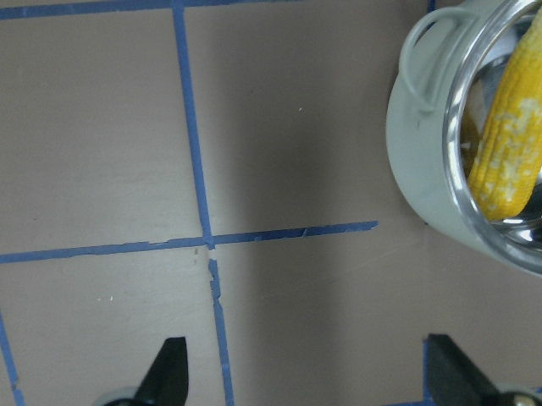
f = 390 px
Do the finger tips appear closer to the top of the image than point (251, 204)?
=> No
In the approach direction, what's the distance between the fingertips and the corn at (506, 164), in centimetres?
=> About 16.8 cm
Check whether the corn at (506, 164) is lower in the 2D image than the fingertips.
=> No
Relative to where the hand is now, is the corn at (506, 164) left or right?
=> Right
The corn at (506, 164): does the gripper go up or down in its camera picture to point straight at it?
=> Up
